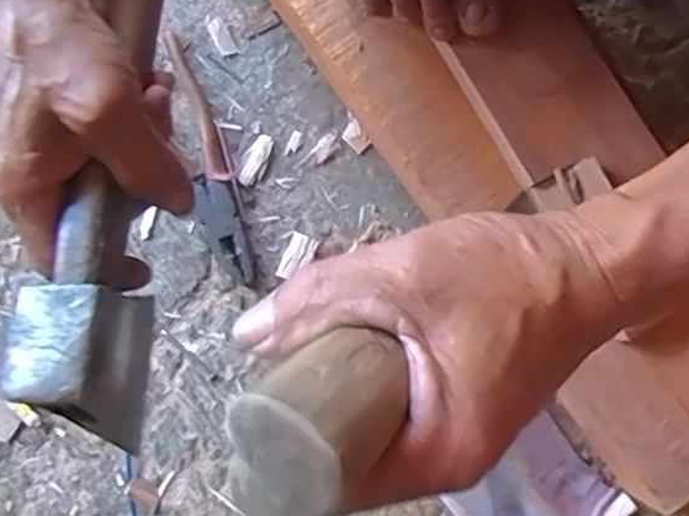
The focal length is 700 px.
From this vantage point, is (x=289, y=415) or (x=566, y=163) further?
(x=566, y=163)

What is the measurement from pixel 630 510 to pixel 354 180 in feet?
0.98

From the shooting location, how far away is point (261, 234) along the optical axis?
1.737 feet

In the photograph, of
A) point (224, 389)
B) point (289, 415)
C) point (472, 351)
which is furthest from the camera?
point (224, 389)

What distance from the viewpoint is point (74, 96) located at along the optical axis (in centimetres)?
27.3

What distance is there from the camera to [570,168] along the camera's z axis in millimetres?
436

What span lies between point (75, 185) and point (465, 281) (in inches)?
6.93

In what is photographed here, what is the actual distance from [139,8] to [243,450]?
23.3cm

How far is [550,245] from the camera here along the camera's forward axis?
0.23 m

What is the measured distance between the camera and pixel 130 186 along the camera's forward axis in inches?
11.82

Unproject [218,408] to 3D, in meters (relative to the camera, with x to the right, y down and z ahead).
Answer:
(-0.089, 0.105, 0.515)

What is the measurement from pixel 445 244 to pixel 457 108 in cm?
26.3

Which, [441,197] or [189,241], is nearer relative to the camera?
[441,197]

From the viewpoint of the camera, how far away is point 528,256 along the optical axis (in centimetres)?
22.2

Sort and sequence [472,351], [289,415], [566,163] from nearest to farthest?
[289,415] → [472,351] → [566,163]

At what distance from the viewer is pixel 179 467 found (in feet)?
1.68

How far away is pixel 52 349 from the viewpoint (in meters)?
0.27

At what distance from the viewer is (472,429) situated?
0.695ft

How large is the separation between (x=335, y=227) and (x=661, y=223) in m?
0.33

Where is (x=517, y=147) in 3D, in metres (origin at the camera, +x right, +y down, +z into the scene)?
(0.113, -0.073, 0.450)

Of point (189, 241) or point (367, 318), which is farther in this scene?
point (189, 241)

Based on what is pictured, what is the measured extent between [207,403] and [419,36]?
297 mm

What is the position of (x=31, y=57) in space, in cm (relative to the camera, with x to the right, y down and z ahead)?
(-12.3, -8.0, 27.0)
